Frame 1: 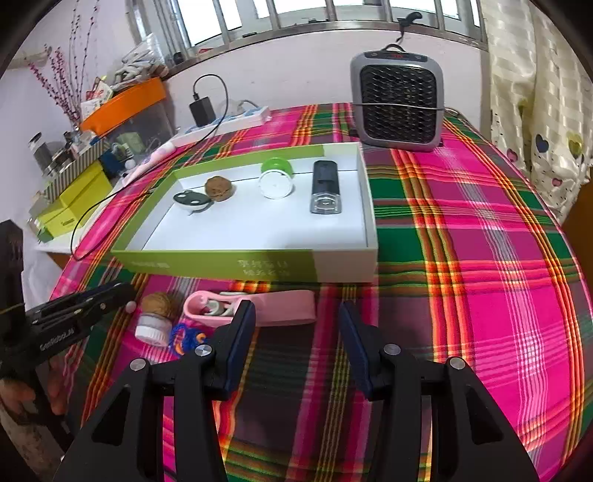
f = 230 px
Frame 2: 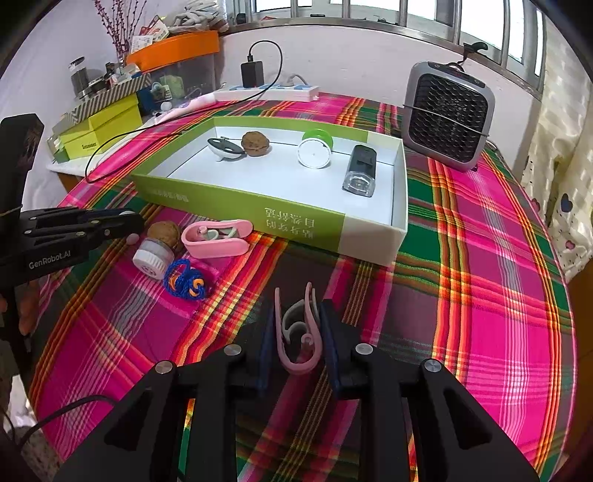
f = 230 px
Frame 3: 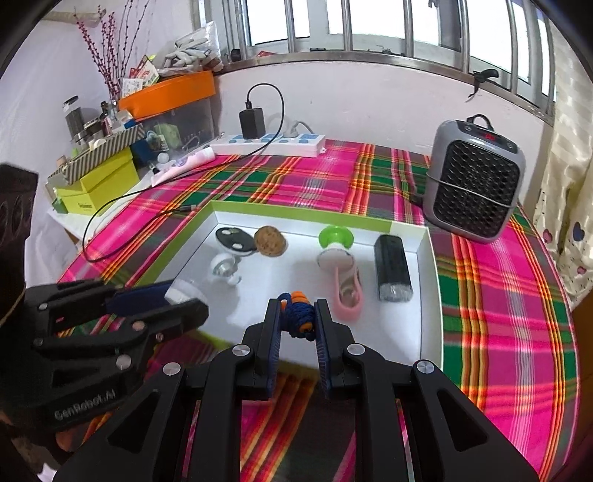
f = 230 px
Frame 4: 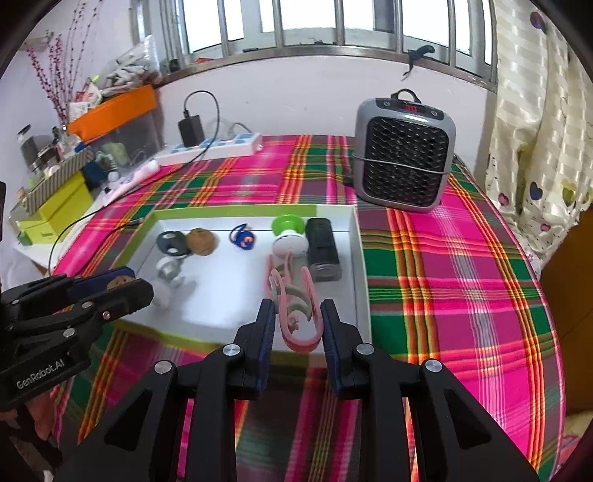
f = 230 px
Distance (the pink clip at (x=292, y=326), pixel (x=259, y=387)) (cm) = 4.3
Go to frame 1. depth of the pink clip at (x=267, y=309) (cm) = 12.8
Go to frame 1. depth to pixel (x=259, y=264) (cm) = 14.7
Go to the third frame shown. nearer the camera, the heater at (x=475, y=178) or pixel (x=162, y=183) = heater at (x=475, y=178)
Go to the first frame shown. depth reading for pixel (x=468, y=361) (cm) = 9.6
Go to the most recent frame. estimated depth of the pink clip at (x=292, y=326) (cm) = 10.7
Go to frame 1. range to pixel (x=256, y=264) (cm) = 14.7
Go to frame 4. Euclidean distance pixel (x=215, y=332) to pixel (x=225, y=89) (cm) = 56.3
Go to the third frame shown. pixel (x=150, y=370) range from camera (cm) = 14.4
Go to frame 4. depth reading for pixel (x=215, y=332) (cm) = 17.1
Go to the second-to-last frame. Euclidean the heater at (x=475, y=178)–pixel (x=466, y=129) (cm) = 5.1
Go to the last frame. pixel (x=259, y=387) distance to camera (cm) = 6.6
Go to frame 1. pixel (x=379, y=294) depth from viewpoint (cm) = 14.2
